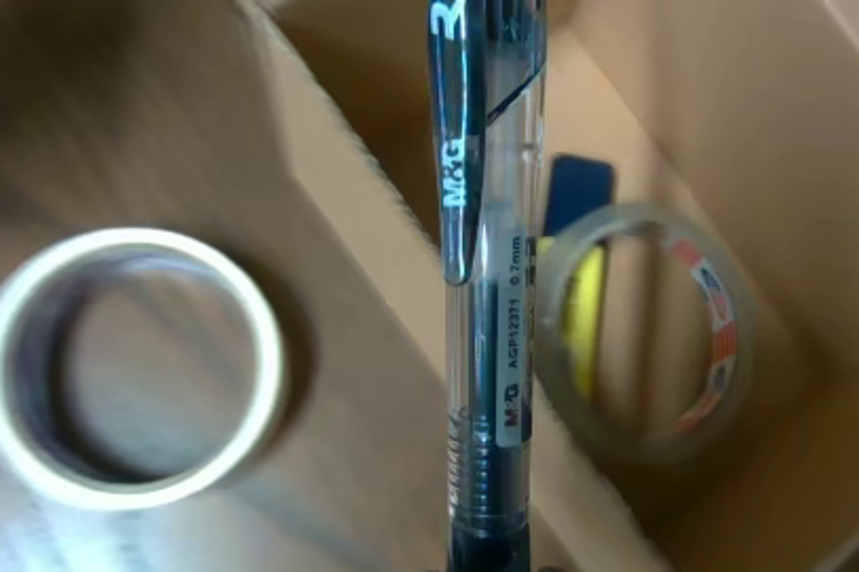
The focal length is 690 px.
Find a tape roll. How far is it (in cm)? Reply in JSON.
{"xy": [695, 250], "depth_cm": 27.0}
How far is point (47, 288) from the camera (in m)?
0.23
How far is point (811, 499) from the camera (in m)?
0.20
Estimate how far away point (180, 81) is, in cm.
25.6
